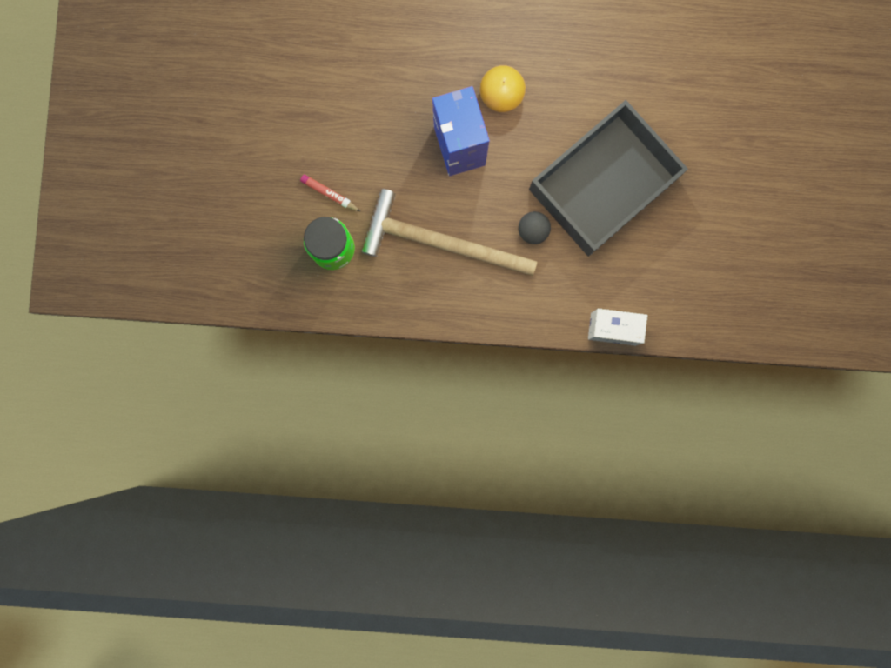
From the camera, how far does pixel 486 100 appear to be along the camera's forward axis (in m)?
1.707

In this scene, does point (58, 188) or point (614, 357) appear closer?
point (58, 188)

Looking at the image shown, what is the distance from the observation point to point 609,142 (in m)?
1.747

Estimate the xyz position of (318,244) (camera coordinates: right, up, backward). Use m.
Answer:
(-0.200, 0.140, -1.623)

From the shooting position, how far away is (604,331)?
165.1 centimetres

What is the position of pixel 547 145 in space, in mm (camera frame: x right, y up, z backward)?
(173, 319, -1750)

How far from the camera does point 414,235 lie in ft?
5.628

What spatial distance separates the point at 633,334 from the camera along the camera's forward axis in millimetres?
1650

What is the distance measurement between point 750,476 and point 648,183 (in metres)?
1.019

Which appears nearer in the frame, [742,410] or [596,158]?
[596,158]

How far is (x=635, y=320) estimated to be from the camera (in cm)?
165.2

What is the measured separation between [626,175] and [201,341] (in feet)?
3.955

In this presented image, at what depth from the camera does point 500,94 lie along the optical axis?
1689 millimetres

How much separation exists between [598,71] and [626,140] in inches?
5.03

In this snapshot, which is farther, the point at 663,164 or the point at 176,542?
the point at 663,164

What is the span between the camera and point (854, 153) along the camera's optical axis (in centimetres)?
174.8

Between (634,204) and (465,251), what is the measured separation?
297mm
